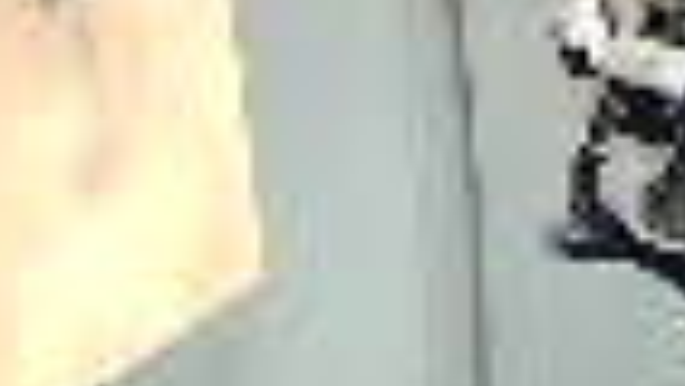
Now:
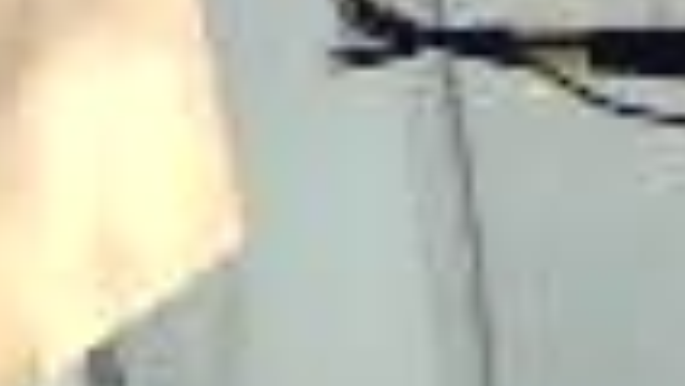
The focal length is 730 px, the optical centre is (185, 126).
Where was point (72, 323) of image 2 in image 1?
[86, 355]
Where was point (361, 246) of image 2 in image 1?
[365, 288]
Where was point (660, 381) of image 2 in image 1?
out of view
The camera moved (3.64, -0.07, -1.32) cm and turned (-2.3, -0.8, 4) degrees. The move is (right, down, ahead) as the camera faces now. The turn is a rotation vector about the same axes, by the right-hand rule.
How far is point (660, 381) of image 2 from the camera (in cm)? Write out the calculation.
In image 1: out of view, so can't triangulate
Depth by eye ≈ 97.8 cm
